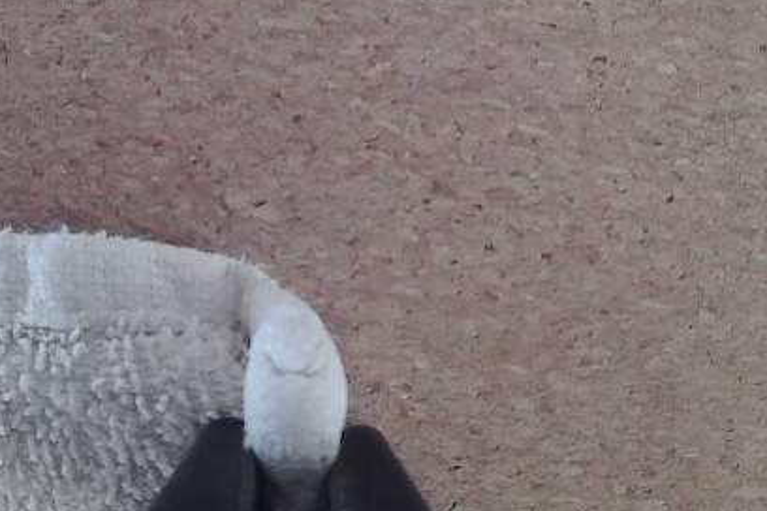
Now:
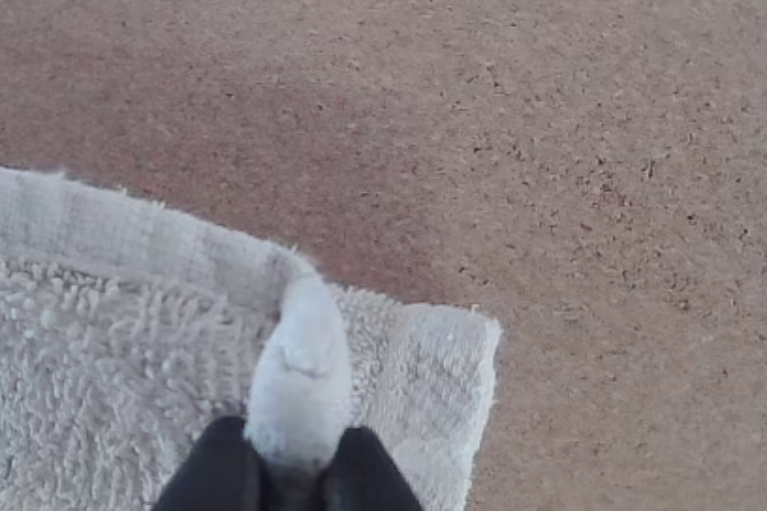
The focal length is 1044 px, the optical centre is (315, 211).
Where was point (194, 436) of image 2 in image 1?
moved
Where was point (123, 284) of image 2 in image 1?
moved
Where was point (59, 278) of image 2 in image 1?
moved
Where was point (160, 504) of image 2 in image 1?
on the gripper
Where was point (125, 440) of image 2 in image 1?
moved
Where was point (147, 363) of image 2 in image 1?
moved
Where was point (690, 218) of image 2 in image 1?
out of view
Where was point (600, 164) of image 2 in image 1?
out of view
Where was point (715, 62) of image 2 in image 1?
out of view
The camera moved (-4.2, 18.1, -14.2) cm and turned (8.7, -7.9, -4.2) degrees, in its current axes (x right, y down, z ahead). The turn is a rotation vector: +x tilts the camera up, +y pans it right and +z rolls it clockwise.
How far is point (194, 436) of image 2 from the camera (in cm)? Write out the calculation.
Same point in image 1: it moved, so can't triangulate
Estimated depth ~ 10.9 cm
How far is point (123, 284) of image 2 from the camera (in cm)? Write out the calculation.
Same point in image 1: it moved, so can't triangulate
Estimated depth ~ 11.4 cm
